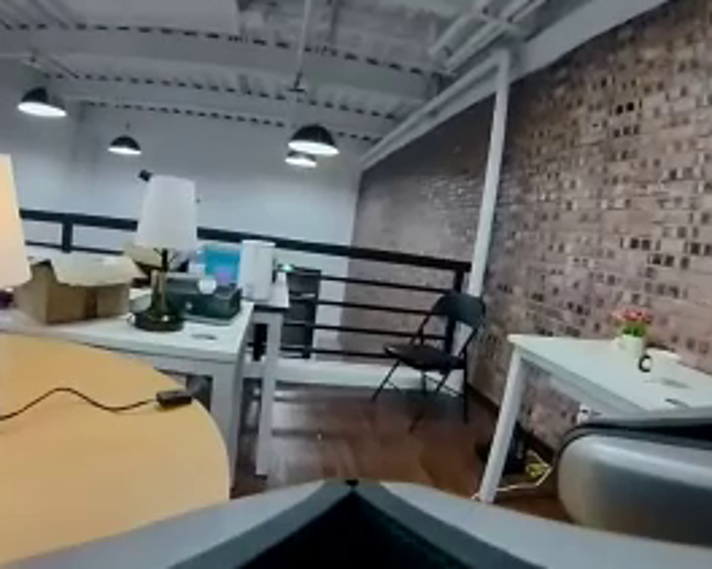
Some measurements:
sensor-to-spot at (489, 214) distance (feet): 9
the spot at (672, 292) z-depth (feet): 5
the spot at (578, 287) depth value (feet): 6
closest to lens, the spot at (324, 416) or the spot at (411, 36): spot at (324, 416)
